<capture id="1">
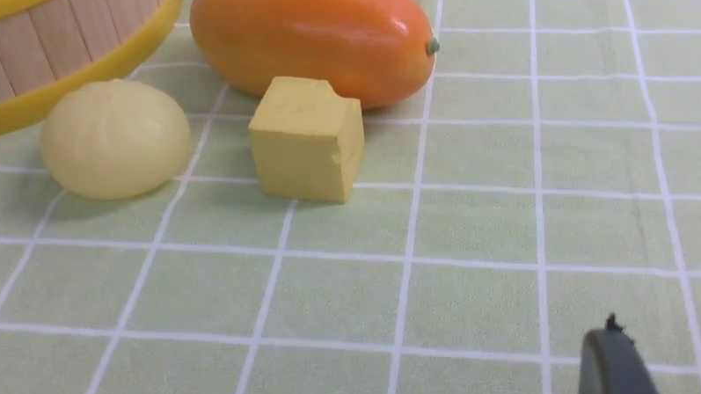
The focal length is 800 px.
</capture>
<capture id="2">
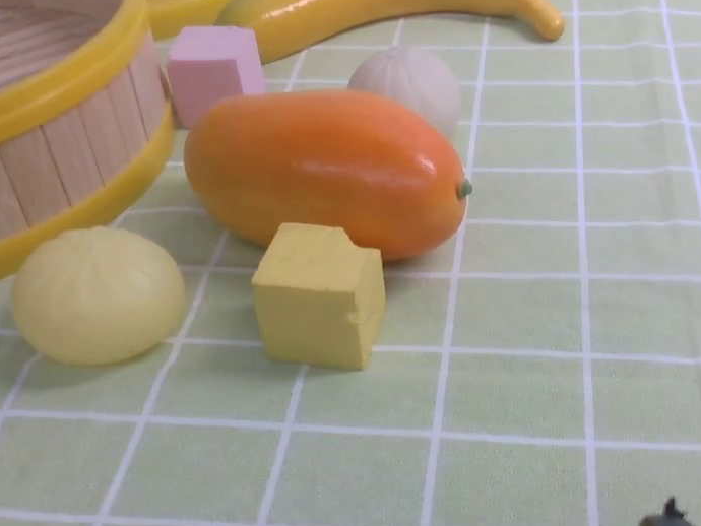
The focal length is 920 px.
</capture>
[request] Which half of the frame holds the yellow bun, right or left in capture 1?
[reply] left
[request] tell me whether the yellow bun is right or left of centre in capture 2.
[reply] left
